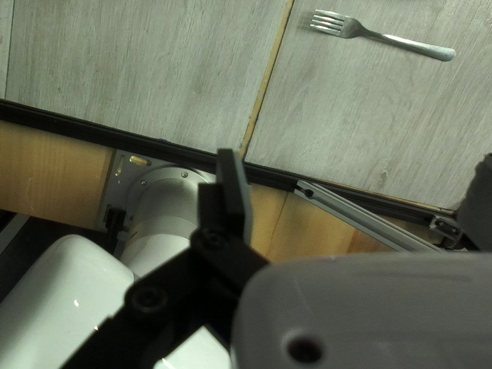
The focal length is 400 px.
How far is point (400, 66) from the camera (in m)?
0.480
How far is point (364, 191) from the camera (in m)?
0.538
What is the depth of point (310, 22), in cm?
46.6
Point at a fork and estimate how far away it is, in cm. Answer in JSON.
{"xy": [332, 23], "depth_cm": 46.5}
